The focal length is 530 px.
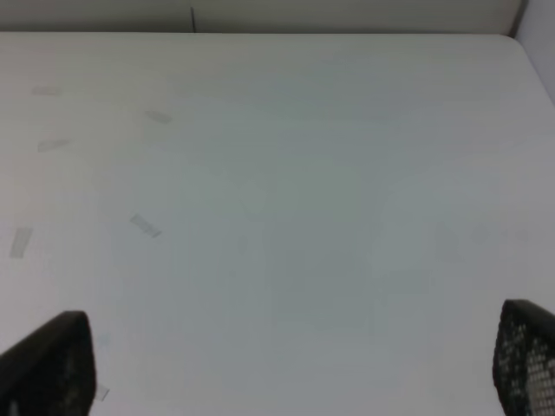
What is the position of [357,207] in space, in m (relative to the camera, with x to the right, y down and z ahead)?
(0.071, -0.001, 0.480)

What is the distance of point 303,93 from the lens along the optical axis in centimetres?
58.5

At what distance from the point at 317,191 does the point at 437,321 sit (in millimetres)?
158

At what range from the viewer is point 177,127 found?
1.786 feet

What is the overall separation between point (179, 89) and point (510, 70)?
0.380 metres

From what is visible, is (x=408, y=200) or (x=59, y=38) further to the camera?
(x=59, y=38)

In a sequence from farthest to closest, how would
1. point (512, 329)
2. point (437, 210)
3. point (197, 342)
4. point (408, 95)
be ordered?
point (408, 95) → point (437, 210) → point (197, 342) → point (512, 329)

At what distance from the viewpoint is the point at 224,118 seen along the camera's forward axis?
21.89 inches

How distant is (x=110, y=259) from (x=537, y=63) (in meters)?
0.517

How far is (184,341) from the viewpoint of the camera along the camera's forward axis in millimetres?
394

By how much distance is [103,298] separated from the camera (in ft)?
1.369

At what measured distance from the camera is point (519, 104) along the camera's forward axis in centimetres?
57.8

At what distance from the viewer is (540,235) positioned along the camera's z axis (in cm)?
46.3

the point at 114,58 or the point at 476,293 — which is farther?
the point at 114,58

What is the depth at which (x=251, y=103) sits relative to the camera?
57.2 cm

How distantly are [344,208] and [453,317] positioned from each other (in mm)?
132

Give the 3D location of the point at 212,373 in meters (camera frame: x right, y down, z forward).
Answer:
(-0.047, 0.118, 0.379)

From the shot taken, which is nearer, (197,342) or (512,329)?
(512,329)

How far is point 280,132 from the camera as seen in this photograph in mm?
544

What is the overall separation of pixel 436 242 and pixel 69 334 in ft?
1.304

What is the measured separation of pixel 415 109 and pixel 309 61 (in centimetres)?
14.0

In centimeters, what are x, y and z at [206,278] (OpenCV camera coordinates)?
(-5.9, 5.7, 42.9)

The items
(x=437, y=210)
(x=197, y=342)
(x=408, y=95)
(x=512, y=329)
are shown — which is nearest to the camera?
(x=512, y=329)
